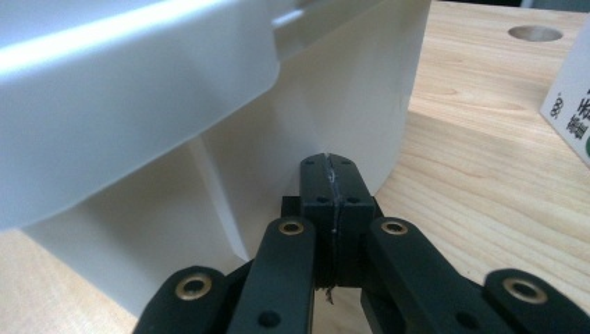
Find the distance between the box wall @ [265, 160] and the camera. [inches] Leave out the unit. 3.3
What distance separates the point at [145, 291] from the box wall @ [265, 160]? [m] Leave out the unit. 0.044
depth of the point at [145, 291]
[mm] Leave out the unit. 74
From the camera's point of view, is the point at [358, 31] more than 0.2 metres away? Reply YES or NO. NO
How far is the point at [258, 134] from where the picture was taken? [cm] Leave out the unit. 7.7
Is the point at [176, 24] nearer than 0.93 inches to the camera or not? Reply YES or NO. NO
